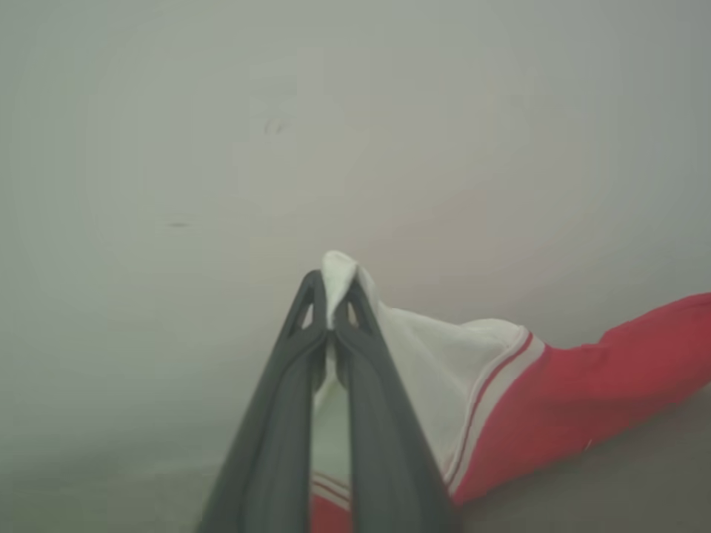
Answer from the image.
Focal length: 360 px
### What's the z-distance of point (587,329) from the camera in cm? Just the number.
51.1

### What's farther from the viewpoint: point (148,509) or point (445,241)?
point (445,241)

### Which has the larger distance to the camera, point (267,135) or point (148,401)?
point (148,401)

### Give me the depth of point (361,244). Use cm. Just the number.
40.6

### Estimate the distance from the camera to point (5,291). Use cm. Just the number.
36.0

